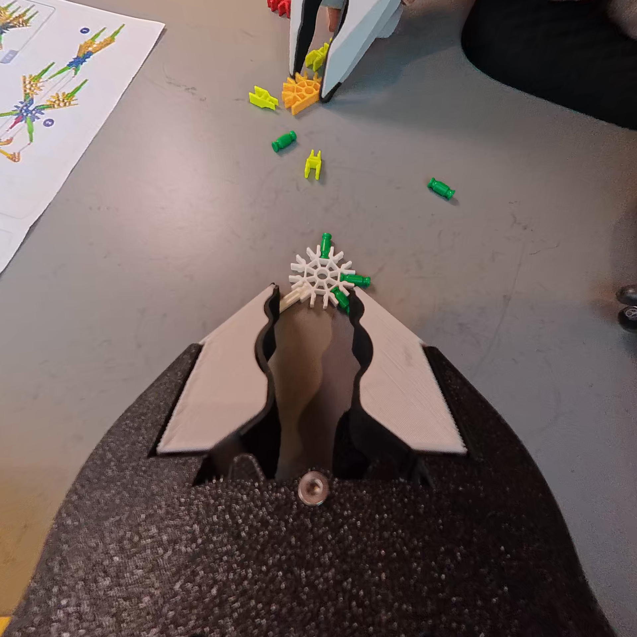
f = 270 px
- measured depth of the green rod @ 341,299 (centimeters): 15.0
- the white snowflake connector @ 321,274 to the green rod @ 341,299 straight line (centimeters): 2.0
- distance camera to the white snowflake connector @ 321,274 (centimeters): 15.8
